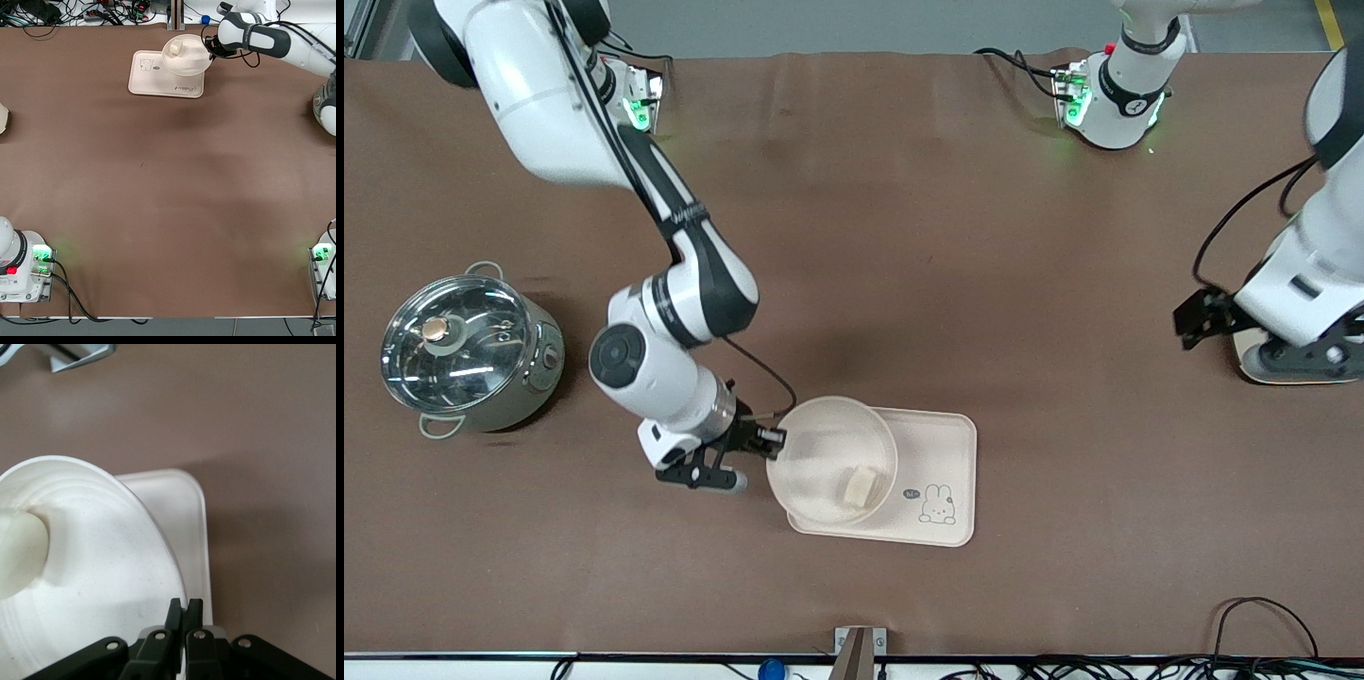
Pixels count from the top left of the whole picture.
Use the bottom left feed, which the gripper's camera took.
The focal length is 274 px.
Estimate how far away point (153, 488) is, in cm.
26.6
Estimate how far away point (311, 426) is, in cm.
22.2
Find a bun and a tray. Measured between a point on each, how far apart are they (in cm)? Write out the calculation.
Bun: at (5, 555), depth ≈ 18.6 cm
Tray: at (189, 520), depth ≈ 25.5 cm
Difference in the image plane ≈ 12.4 cm
Depth difference = 25.5 − 18.6 = 6.9 cm
Distance = √(difference in the image plane² + depth difference²) = √(12.4² + 6.9²) = 14.2 cm
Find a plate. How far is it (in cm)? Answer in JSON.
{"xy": [97, 576], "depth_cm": 19.0}
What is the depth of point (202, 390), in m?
0.252
